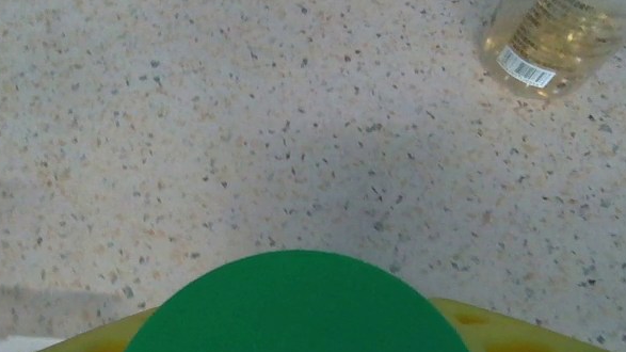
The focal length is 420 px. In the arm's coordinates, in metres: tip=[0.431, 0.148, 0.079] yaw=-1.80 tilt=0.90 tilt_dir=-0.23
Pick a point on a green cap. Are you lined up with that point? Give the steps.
Green cap: at (285, 333)
Spot straight below the gripper: (316, 321)
Gap right in the image ≈ -0.004 m
Gap up in the image ≈ -0.005 m
Image right, in the arm's axes = (cos(yaw), sin(yaw)) = (cos(-1.80), sin(-1.80)) = (-0.227, -0.974)
Image up, in the arm's axes = (-sin(yaw), cos(yaw)) = (0.974, -0.227)
Move = gap right × image right + gap up × image up = -0.004 × (-0.227, -0.974) + (-0.005) × (0.974, -0.227) = (-0.004, 0.005) m
New position = tip + move = (0.431, 0.148) + (-0.004, 0.005) = (0.427, 0.153) m
Length of the move = √((-0.004)² + 0.005²) = 0.006 m
Lined up (within 0.02 m)? 0.006 < 0.02, so yes
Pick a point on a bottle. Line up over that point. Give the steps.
Bottle: at (577, 1)
Spot straight below the gripper: (316, 321)
Gap right in the image ≈ 0.089 m
Gap up in the image ≈ 0.101 m
Image right, in the arm's axes = (cos(yaw), sin(yaw)) = (cos(-1.80), sin(-1.80)) = (-0.227, -0.974)
Image up, in the arm's axes = (-sin(yaw), cos(yaw)) = (0.974, -0.227)
Move = gap right × image right + gap up × image up = 0.089 × (-0.227, -0.974) + 0.101 × (0.974, -0.227) = (0.078, -0.110) m
New position = tip + move = (0.431, 0.148) + (0.078, -0.110) = (0.509, 0.038) m
Length of the move = √(0.078² + (-0.110)²) = 0.135 m
Lined up before the move (within 0.02 m)? 0.135 ≥ 0.02, so no
